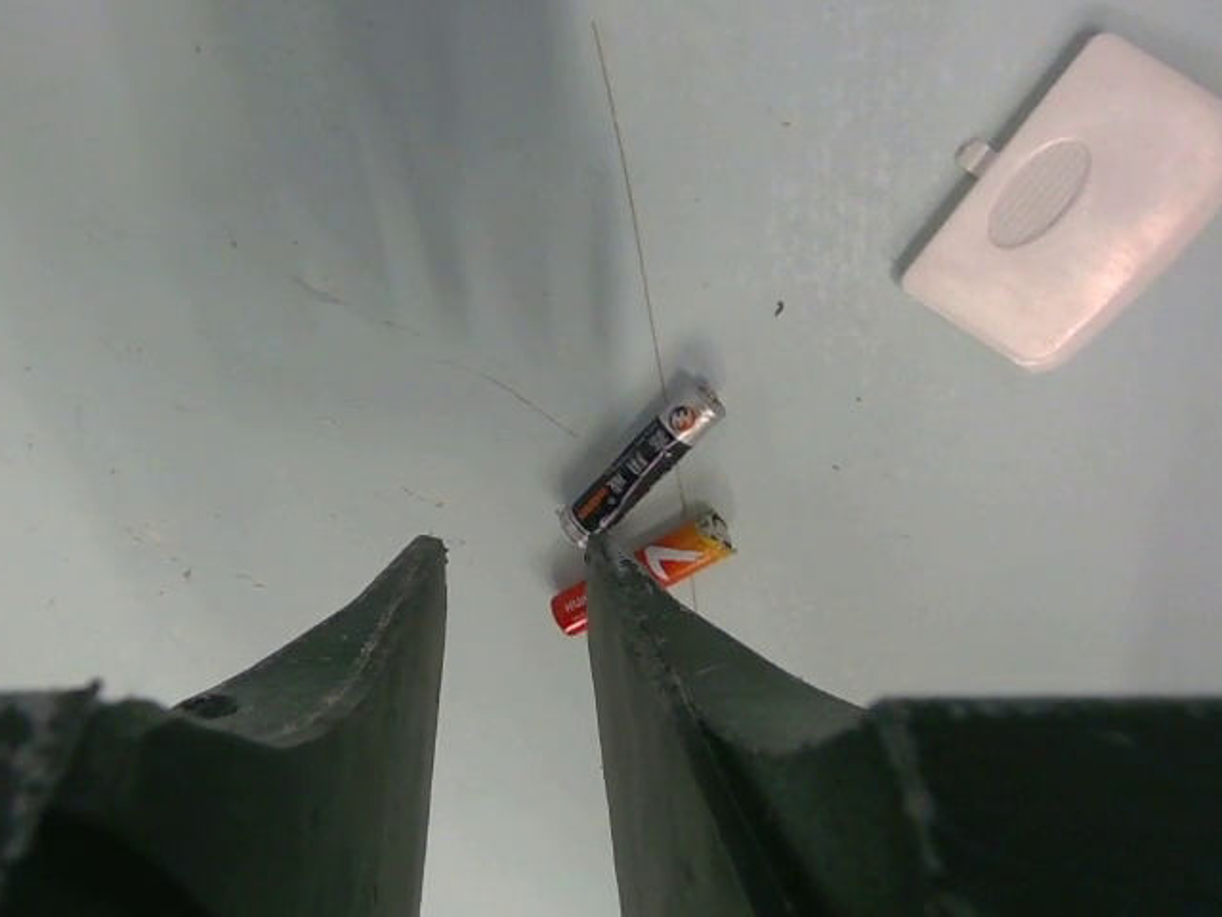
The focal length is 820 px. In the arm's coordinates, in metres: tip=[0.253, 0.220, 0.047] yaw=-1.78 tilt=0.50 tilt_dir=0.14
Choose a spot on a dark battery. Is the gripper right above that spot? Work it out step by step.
Dark battery: pixel (694, 409)
Going straight down, the gripper lands at: (546, 474)
Error right in the picture ≈ 0.031 m
Error up in the picture ≈ 0.020 m
Picture right, in the arm's axes = (cos(yaw), sin(yaw)) = (cos(-1.78), sin(-1.78)) = (-0.208, -0.978)
Picture up, in the arm's axes = (-sin(yaw), cos(yaw)) = (0.978, -0.208)
Move = error right · picture right + error up · picture up = 0.031 · (-0.208, -0.978) + 0.020 · (0.978, -0.208) = (0.013, -0.034) m
New position = tip + move = (0.253, 0.220) + (0.013, -0.034) = (0.266, 0.186) m
Length of the move = √(0.013² + (-0.034)²) = 0.036 m
Lined up (within 0.02 m)? 0.036 ≥ 0.02, so no
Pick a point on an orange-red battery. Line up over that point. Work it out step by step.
Orange-red battery: pixel (694, 545)
Going straight down, the gripper lands at: (546, 474)
Error right in the picture ≈ 0.033 m
Error up in the picture ≈ -0.011 m
Picture right, in the arm's axes = (cos(yaw), sin(yaw)) = (cos(-1.78), sin(-1.78)) = (-0.208, -0.978)
Picture up, in the arm's axes = (-sin(yaw), cos(yaw)) = (0.978, -0.208)
Move = error right · picture right + error up · picture up = 0.033 · (-0.208, -0.978) + (-0.011) · (0.978, -0.208) = (-0.018, -0.030) m
New position = tip + move = (0.253, 0.220) + (-0.018, -0.030) = (0.235, 0.190) m
Length of the move = √((-0.018)² + (-0.030)²) = 0.035 m
Lined up before moving (within 0.02 m)? 0.035 ≥ 0.02, so no
